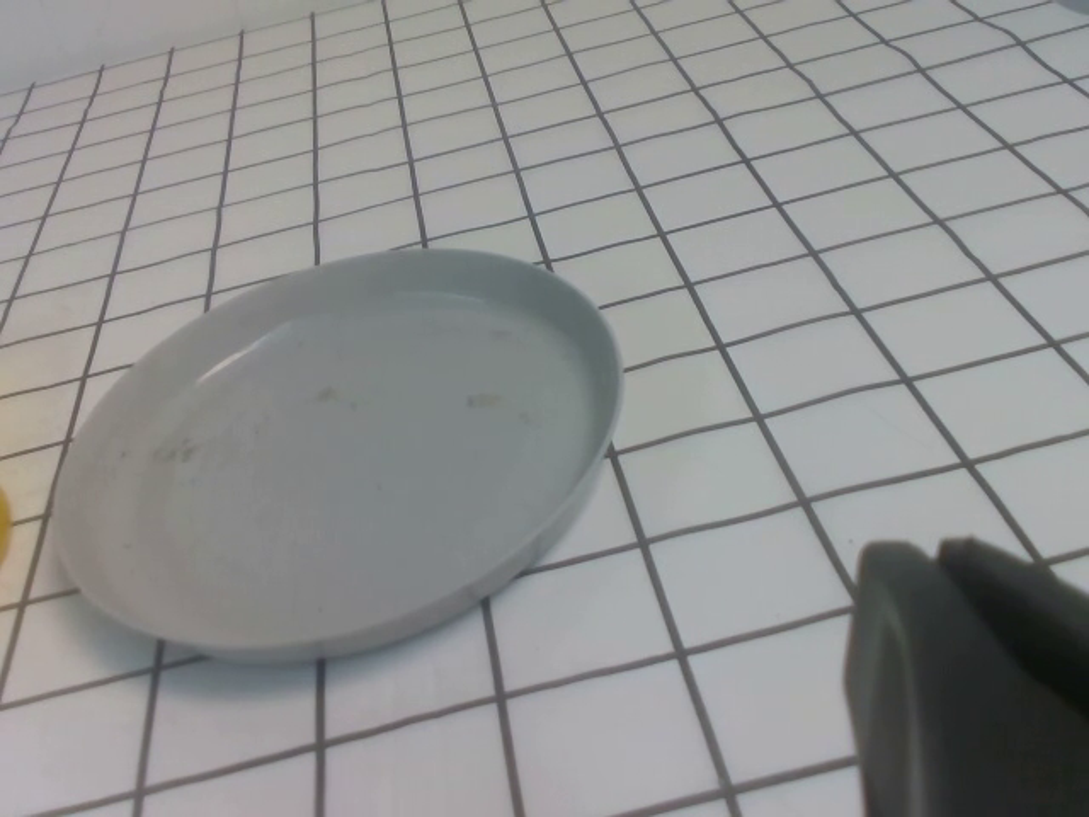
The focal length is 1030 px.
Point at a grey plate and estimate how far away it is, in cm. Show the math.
Position in the image: (339, 460)
Opposite edges: (58, 553), (620, 365)
Apparent size = √((620 − 58)² + (553 − 365)²) = 593 px
Physical size ≈ 18.7 cm
Depth = focal length × physical size / apparent size = 1030 × 18.7 / 593 = 32.5 cm
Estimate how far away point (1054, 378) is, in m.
0.32
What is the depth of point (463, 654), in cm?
28.7
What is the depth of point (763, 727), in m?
0.26
